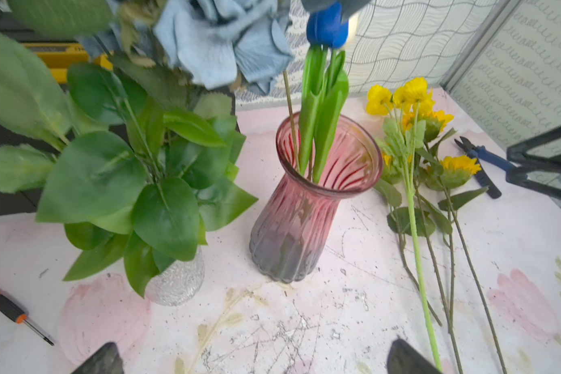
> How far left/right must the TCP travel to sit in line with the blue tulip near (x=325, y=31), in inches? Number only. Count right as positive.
2
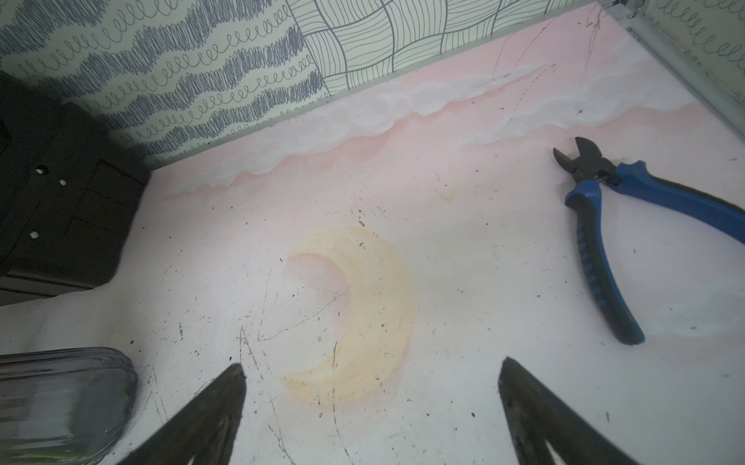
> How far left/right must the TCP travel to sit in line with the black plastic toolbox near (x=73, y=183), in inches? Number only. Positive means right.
-14
